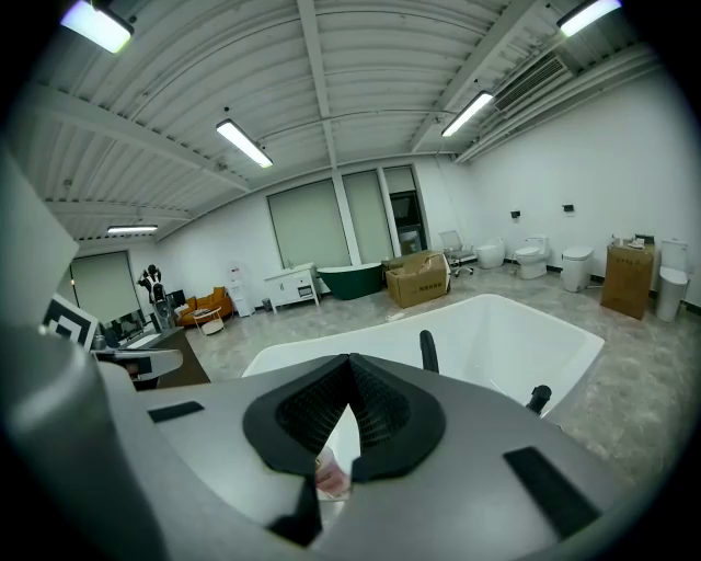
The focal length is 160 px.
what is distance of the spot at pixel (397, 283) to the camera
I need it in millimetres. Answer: 2172 mm, roughly.
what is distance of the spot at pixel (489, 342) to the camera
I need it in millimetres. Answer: 790 mm, roughly.
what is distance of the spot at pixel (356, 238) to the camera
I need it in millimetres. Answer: 3621 mm, roughly.
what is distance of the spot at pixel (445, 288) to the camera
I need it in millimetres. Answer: 2246 mm, roughly.
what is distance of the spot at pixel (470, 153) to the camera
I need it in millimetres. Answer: 2661 mm, roughly.
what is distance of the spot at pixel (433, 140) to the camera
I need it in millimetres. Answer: 2740 mm, roughly.
